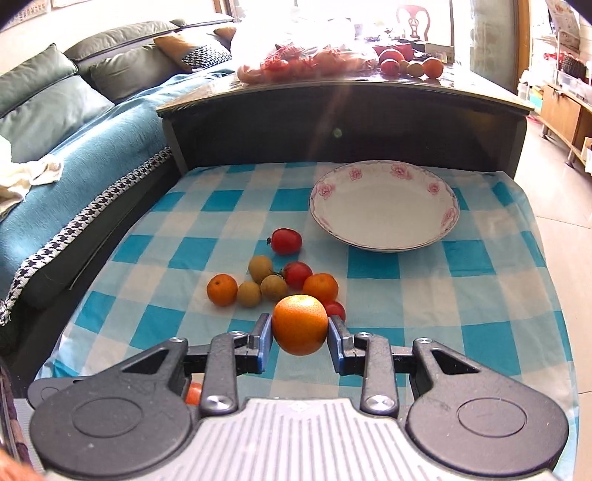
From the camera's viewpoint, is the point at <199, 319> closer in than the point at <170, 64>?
Yes

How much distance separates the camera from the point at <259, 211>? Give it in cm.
About 38.5 cm

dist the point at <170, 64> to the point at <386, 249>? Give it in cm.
About 147.0 cm

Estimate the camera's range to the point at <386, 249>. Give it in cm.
About 25.5 cm

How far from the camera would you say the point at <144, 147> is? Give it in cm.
About 46.6 cm

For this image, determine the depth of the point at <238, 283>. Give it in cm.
About 30.1 cm

